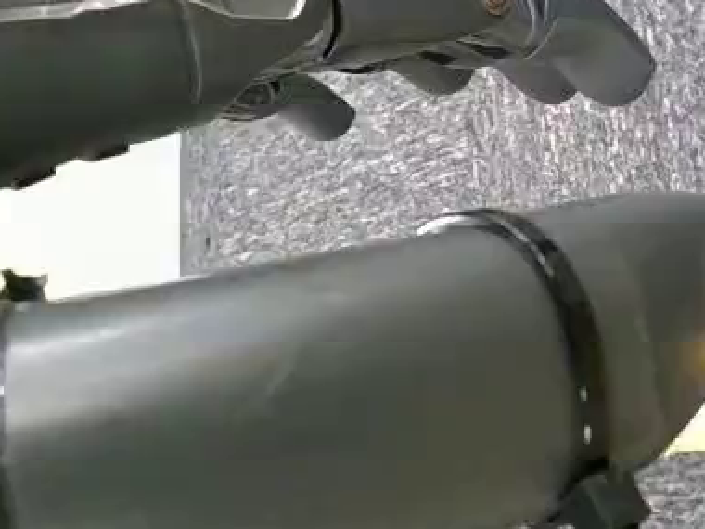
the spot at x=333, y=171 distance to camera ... 40.2 in
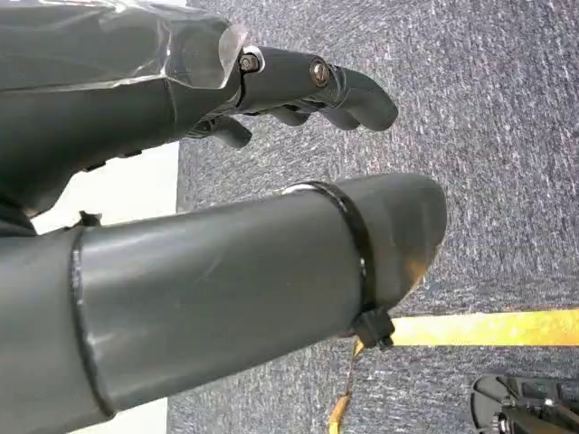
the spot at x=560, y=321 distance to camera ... 19.7 in
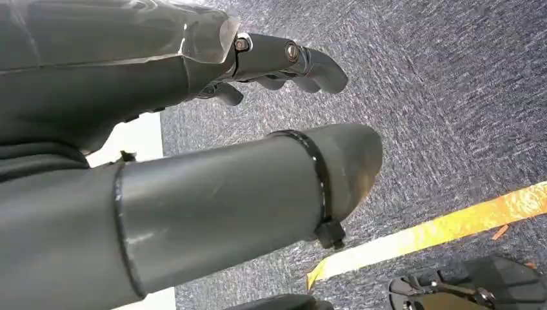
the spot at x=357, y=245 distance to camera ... 25.4 in
